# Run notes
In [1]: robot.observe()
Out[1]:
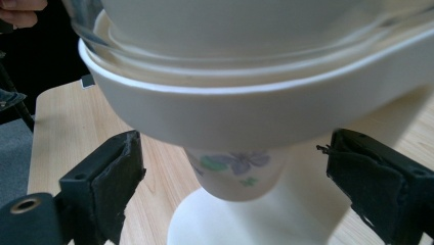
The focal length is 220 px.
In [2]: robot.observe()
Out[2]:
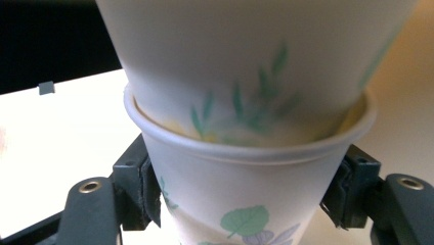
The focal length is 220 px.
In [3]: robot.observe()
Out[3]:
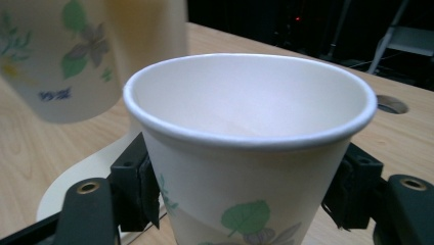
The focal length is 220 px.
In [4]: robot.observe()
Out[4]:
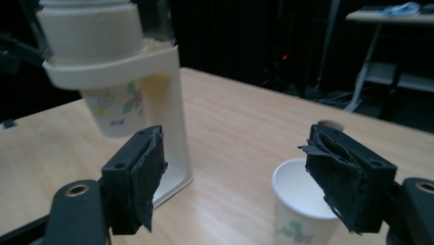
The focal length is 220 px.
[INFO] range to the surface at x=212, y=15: 63.0 inches
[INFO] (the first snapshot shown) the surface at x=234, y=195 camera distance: 4.4 inches
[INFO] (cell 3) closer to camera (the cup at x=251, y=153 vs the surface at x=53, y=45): The cup at x=251, y=153
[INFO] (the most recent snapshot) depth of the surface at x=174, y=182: 12.1 inches
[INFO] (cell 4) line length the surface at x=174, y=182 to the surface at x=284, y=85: 79.6 inches
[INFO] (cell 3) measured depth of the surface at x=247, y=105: 4.2 inches
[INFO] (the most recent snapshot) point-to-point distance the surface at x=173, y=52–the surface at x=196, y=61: 57.7 inches
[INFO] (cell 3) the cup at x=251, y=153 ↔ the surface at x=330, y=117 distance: 1.9 inches
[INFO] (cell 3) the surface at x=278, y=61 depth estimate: 3.7 inches
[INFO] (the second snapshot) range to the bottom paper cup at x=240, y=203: 2.3 inches
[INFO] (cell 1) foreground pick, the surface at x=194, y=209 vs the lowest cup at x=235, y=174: The lowest cup at x=235, y=174
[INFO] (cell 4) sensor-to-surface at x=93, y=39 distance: 7.1 inches
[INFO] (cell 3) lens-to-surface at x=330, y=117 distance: 3.1 inches
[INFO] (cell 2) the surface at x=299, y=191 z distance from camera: 2.3 inches
